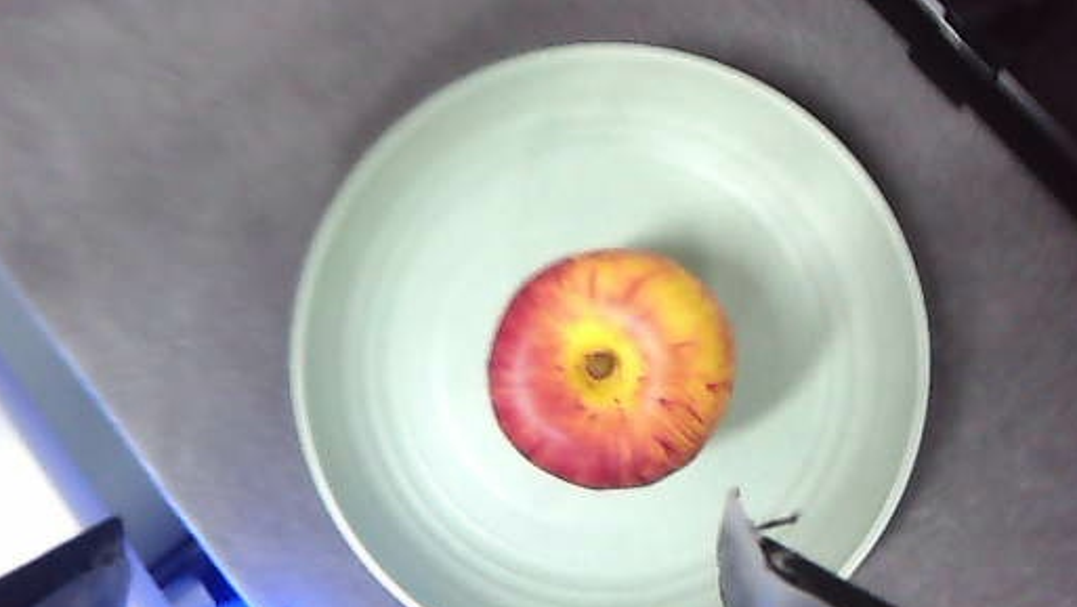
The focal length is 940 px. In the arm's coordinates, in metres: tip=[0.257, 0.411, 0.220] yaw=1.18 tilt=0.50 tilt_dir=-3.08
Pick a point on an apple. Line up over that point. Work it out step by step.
Apple: pixel (614, 360)
Going straight down, the gripper lands at: (557, 479)
Error right in the image ≈ 0.022 m
Error up in the image ≈ 0.037 m
Image right, in the arm's axes = (cos(yaw), sin(yaw)) = (cos(1.18), sin(1.18)) = (0.381, 0.925)
Image up, in the arm's axes = (-sin(yaw), cos(yaw)) = (-0.925, 0.381)
Move = error right × image right + error up × image up = 0.022 × (0.381, 0.925) + 0.037 × (-0.925, 0.381) = (-0.026, 0.034) m
Goal = tip + move = (0.257, 0.411) + (-0.026, 0.034) = (0.231, 0.445) m
Distance to move = √((-0.026)² + 0.034²) = 0.043 m
Lined up already (within 0.02 m)? 0.043 ≥ 0.02, so no
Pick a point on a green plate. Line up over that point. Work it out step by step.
Green plate: pixel (567, 150)
Going straight down, the gripper lands at: (557, 479)
Error right in the image ≈ 0.004 m
Error up in the image ≈ 0.113 m
Image right, in the arm's axes = (cos(yaw), sin(yaw)) = (cos(1.18), sin(1.18)) = (0.381, 0.925)
Image up, in the arm's axes = (-sin(yaw), cos(yaw)) = (-0.925, 0.381)
Move = error right × image right + error up × image up = 0.004 × (0.381, 0.925) + 0.113 × (-0.925, 0.381) = (-0.103, 0.047) m
Goal = tip + move = (0.257, 0.411) + (-0.103, 0.047) = (0.154, 0.458) m
Distance to move = √((-0.103)² + 0.047²) = 0.113 m
Lined up already (within 0.02 m)? 0.113 ≥ 0.02, so no
